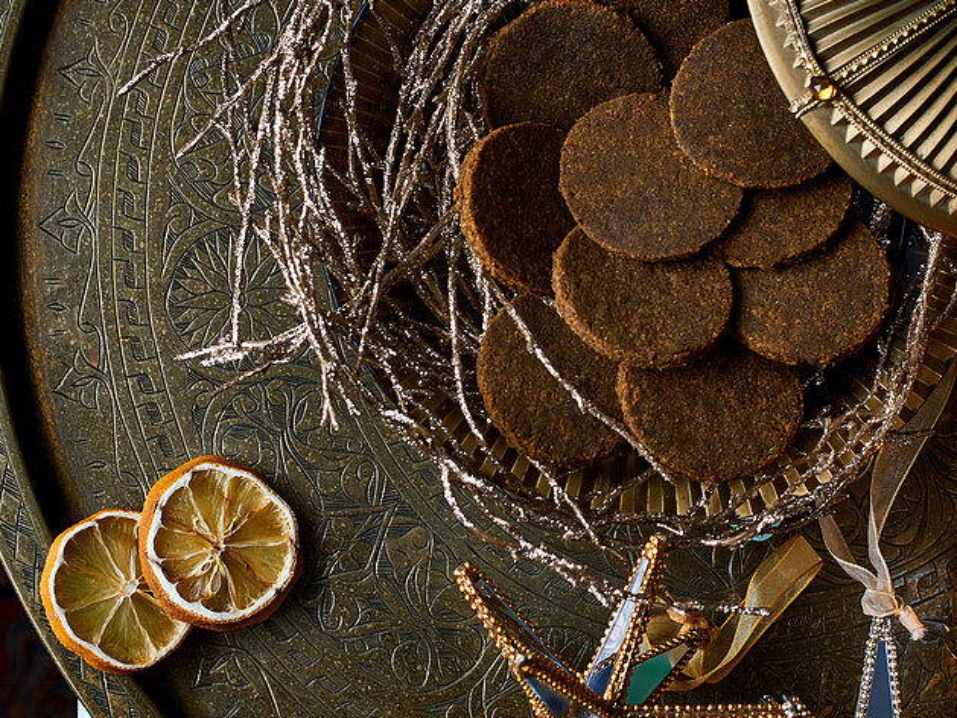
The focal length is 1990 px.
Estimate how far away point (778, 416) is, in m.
0.60
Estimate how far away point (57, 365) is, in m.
0.65
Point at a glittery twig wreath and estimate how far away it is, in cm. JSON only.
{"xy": [402, 149], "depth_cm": 63.9}
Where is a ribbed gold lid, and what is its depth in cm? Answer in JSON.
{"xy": [925, 14], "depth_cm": 55.4}
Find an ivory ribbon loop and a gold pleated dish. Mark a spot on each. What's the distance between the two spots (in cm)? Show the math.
Ivory ribbon loop: pixel (883, 505), depth ≈ 62.4 cm
Gold pleated dish: pixel (630, 467), depth ≈ 62.2 cm
Gap across the image ≈ 8.0 cm
Depth gap = 62.4 − 62.2 = 0.2 cm
Total distance = √(gap across the image² + depth gap²) = √(8.0² + 0.2²) = 8.0 cm
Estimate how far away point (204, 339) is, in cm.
65.0
